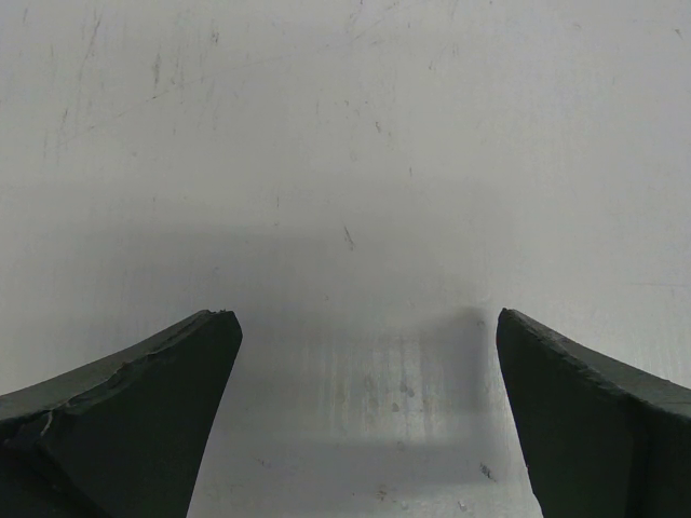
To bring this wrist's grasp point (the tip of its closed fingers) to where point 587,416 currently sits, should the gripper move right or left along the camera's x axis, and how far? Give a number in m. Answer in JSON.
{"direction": "right", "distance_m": 0.041}

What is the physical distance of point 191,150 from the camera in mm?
194

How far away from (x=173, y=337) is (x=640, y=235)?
0.594ft

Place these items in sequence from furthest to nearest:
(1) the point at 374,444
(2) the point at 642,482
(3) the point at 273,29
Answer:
(3) the point at 273,29 > (1) the point at 374,444 > (2) the point at 642,482

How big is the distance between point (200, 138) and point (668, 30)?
22.8cm

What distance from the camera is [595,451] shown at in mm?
84

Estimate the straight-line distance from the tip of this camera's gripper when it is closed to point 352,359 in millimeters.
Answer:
25

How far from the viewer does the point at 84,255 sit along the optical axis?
17.8cm

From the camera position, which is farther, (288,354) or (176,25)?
(176,25)

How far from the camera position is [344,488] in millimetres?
154

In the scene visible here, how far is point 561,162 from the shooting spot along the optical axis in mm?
197

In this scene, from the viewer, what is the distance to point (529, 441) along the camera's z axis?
11.8 centimetres

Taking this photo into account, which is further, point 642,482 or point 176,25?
point 176,25

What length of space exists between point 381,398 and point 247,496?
5.4cm

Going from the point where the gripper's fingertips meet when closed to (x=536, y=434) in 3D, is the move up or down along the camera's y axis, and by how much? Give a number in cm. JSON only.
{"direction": "down", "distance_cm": 2.4}

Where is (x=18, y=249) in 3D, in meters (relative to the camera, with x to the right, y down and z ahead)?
(-0.122, -0.003, 0.179)

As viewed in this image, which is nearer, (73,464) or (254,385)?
(73,464)

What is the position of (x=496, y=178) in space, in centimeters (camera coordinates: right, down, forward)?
(6.3, -3.3, 19.3)

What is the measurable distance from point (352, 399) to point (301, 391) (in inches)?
0.71

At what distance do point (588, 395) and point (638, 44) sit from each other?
0.679 feet

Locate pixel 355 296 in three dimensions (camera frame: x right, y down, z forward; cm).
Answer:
(0.4, 1.4, 17.5)

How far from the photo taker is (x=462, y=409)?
0.535 feet

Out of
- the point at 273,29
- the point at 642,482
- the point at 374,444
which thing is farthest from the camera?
the point at 273,29

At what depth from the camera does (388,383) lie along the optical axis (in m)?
0.165

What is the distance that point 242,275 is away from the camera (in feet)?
0.578

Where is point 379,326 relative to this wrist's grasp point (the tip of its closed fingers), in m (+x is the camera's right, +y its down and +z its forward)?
(0.008, 0.005, 0.022)

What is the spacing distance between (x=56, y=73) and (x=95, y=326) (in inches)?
4.55
